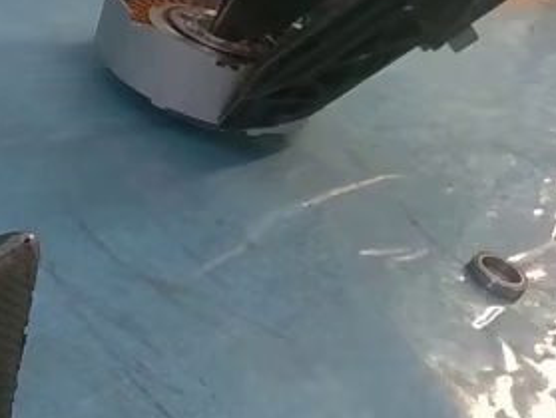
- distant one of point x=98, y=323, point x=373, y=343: Point x=373, y=343
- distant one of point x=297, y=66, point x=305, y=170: Point x=305, y=170
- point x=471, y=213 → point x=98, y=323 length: 17.4 cm
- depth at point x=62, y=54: 31.0 cm
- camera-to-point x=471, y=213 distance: 31.1 cm
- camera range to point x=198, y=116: 27.3 cm
